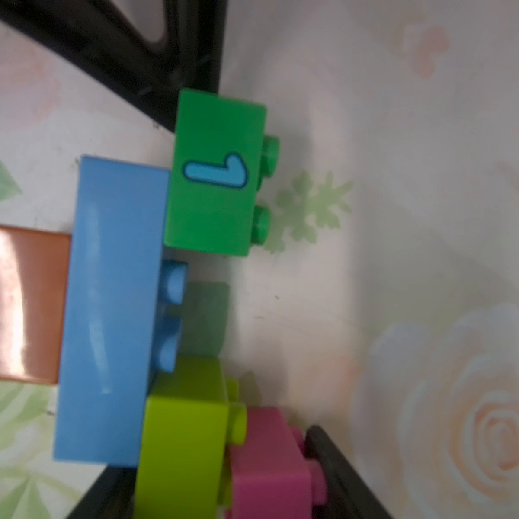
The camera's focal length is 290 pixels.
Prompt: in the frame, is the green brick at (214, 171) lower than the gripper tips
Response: No.

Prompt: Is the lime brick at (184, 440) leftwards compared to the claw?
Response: Yes.

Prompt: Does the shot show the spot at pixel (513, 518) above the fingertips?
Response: No.

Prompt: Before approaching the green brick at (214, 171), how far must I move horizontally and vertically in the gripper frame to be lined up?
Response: Left by 4 millimetres, then up by 77 millimetres.

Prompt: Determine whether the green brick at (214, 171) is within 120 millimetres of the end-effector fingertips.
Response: Yes.

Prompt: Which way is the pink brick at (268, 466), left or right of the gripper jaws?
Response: Right.

